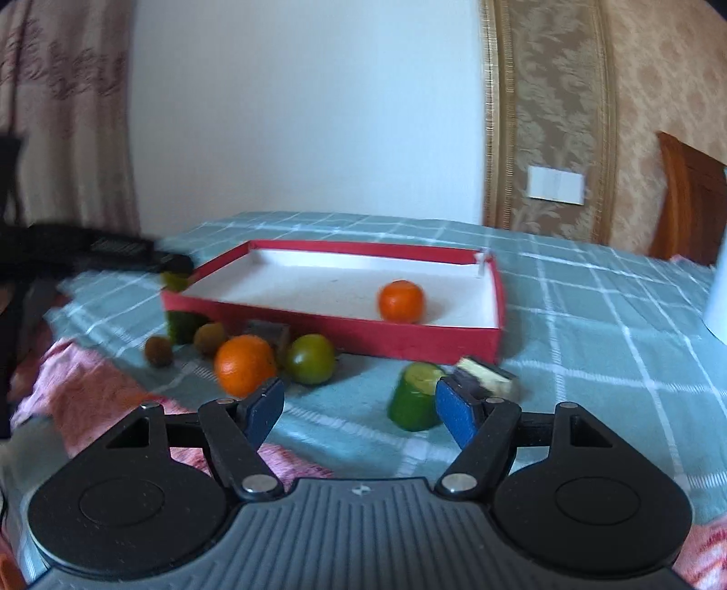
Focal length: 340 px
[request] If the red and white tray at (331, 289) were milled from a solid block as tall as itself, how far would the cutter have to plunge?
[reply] ~3 centimetres
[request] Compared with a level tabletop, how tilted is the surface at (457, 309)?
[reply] ~2°
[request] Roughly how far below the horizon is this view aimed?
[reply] ~24°
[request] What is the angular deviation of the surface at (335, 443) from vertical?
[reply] ~90°
